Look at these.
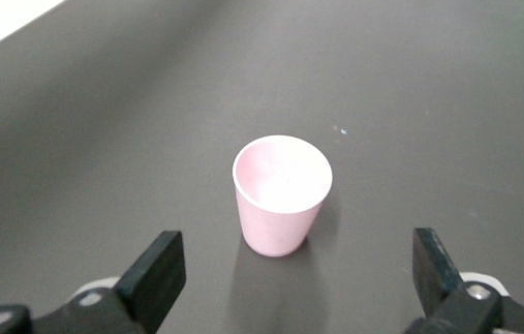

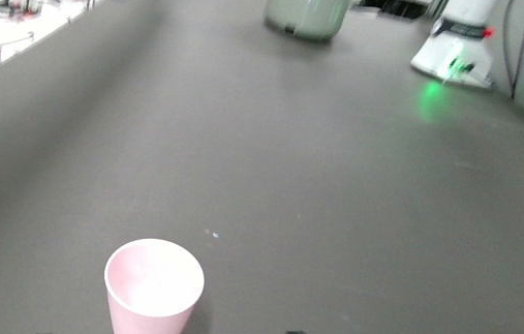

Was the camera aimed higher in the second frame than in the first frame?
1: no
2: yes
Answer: 2
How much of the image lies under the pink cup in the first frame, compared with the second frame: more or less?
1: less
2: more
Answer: 2
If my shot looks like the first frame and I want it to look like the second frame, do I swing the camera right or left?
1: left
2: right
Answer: 2
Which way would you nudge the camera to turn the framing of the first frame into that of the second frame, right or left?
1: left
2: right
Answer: 2
